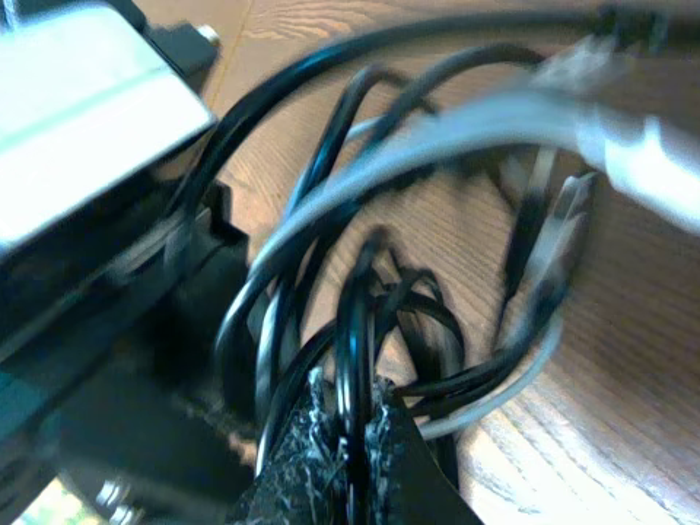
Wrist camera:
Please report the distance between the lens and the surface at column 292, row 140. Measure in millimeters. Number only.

481

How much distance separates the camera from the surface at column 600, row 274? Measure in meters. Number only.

0.179

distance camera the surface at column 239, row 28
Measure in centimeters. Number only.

84.2

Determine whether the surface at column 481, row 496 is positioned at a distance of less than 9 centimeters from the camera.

no

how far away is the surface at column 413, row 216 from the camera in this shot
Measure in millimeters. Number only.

282

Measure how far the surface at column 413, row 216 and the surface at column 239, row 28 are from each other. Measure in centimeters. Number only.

72.5

